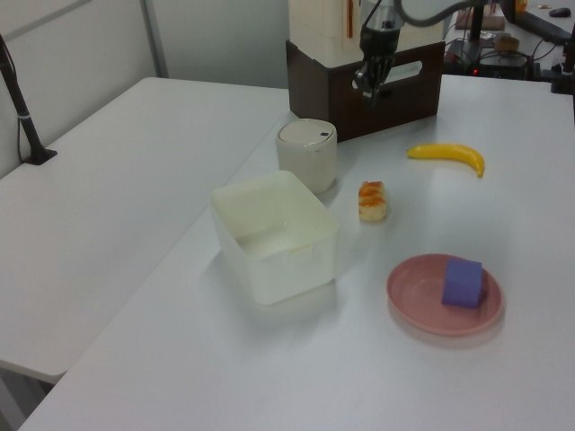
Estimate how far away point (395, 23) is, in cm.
102.6
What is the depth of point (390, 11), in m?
1.005
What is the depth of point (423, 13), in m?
0.891
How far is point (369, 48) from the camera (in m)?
1.071
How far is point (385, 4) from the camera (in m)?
0.998
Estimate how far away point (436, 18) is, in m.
0.899
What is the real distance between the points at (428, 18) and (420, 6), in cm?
2.5
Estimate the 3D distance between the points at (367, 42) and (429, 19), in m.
0.187
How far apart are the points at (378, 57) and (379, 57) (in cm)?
0.4
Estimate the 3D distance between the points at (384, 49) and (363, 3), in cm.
9.6
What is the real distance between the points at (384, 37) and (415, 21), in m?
0.137
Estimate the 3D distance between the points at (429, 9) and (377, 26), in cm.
15.9
